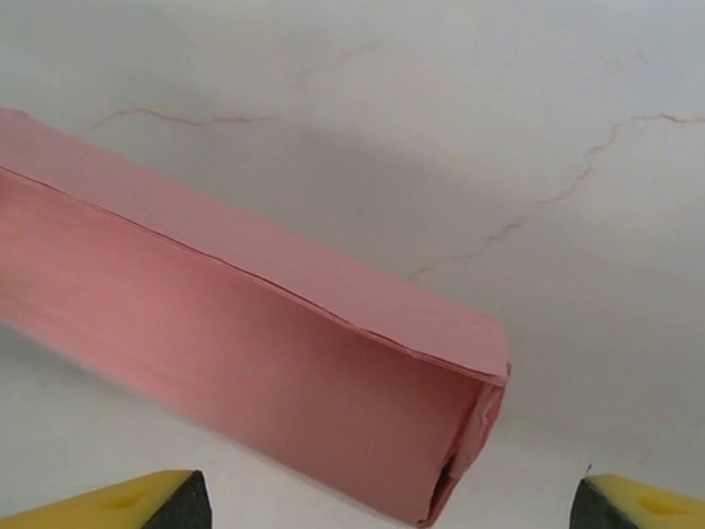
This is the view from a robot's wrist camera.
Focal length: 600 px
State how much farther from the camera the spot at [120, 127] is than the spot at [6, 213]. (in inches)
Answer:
5.3 inches
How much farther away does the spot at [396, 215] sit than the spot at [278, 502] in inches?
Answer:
1.7 inches
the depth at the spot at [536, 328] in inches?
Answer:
9.5 inches
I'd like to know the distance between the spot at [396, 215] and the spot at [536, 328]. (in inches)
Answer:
3.0 inches
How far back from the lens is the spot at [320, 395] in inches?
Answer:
4.9 inches
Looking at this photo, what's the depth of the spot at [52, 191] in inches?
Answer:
5.2 inches
